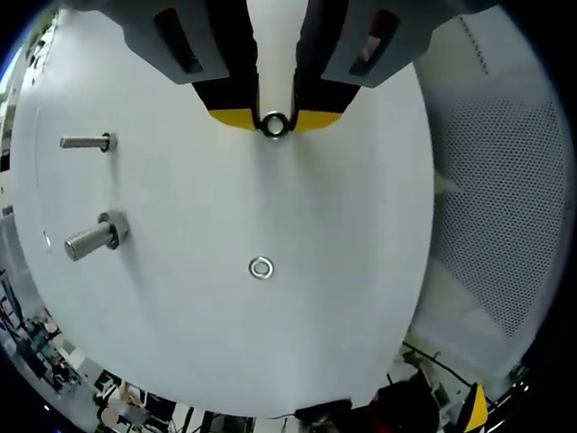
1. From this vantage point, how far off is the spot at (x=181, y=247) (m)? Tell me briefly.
0.141 m from the camera.
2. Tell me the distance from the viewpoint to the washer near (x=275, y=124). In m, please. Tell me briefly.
Depth: 0.118 m.
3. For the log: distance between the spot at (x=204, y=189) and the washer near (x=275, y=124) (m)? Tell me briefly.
About 0.066 m, straight-line.
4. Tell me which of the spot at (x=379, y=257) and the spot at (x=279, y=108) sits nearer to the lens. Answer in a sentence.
That would be the spot at (x=279, y=108).
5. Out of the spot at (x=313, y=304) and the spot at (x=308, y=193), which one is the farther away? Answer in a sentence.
I'd go with the spot at (x=313, y=304).
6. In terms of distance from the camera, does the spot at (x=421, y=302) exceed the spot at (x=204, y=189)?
Yes.
